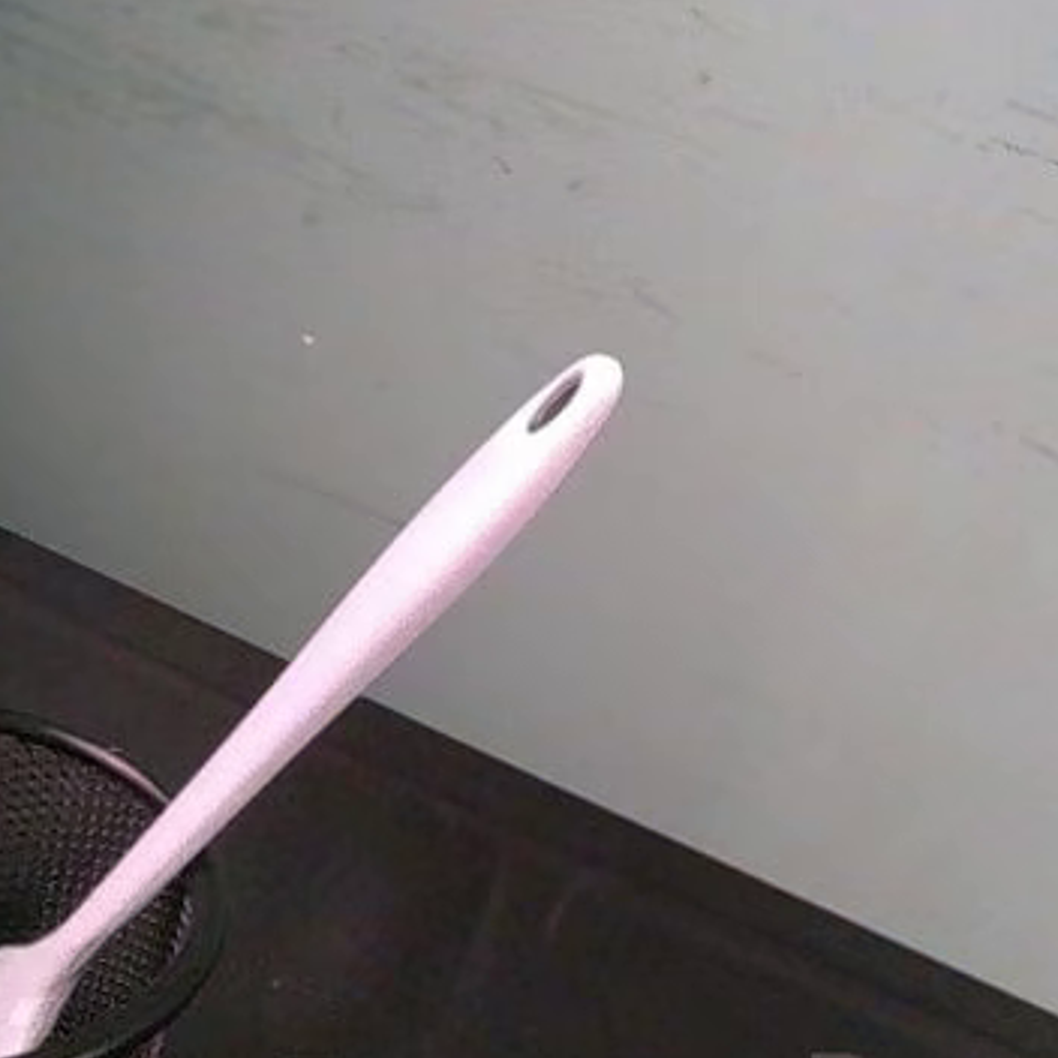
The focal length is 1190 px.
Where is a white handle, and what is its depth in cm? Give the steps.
Position in the image: (485, 503)
Edges: (58, 958), (617, 365)
Size in the image = sqrt((617 - 58)^2 + (958 - 365)^2) = 815 px
Real size: about 12.9 cm
Distance from the camera = focal length * real size / size in the image = 1190 * 12.9 / 815 = 18.8 cm
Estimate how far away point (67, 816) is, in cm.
21.2
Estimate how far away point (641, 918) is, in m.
0.386
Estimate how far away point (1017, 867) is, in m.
0.725
